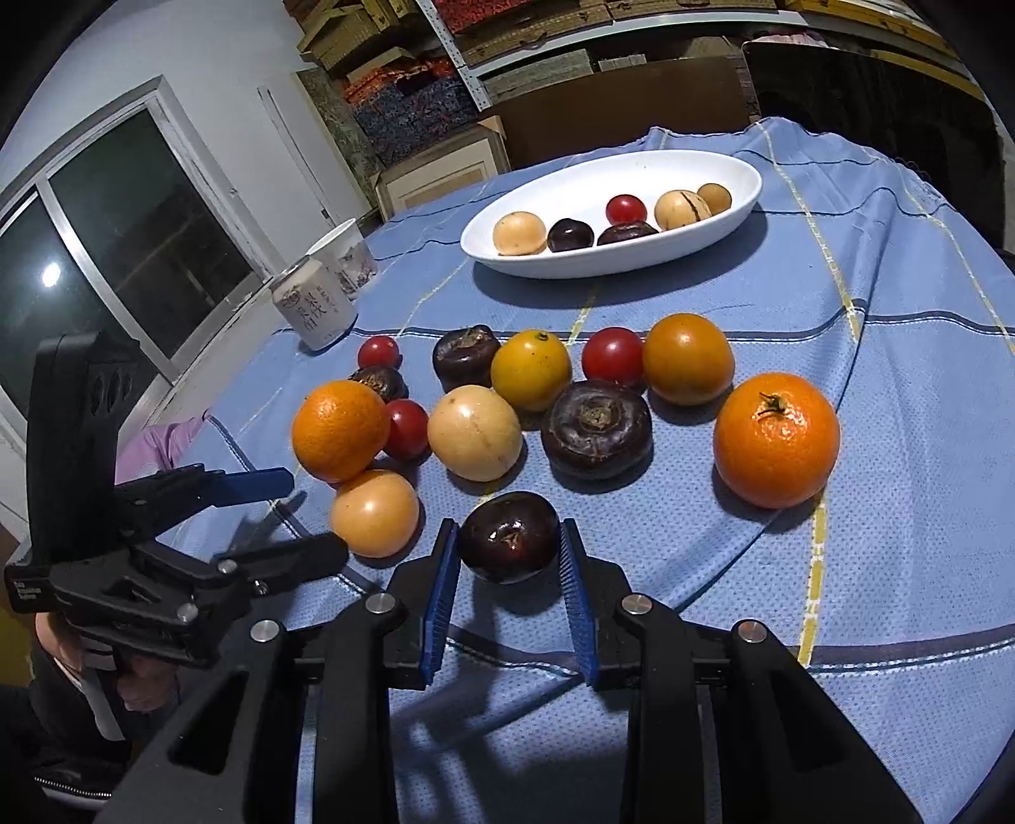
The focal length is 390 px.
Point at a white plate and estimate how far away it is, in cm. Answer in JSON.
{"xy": [579, 190], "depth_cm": 35.0}
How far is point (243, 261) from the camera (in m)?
1.153
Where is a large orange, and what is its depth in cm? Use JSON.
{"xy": [777, 427], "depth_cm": 9.3}
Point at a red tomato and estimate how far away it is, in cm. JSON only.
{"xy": [611, 355], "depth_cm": 16.1}
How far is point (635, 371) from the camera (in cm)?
15.9
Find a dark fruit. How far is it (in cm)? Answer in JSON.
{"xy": [509, 536], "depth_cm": 10.8}
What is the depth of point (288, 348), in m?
0.429
